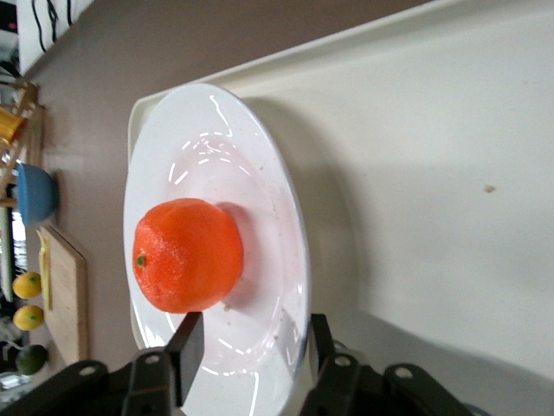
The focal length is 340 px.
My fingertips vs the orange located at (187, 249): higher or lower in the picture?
lower
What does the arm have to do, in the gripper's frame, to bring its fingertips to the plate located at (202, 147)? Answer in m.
0.039 meters left, 0.093 meters up, 0.071 meters forward
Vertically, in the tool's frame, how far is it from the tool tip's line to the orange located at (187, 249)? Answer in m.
0.037 meters up
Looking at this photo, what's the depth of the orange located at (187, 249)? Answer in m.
0.178 meters
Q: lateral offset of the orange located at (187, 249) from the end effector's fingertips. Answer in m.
0.038 meters left
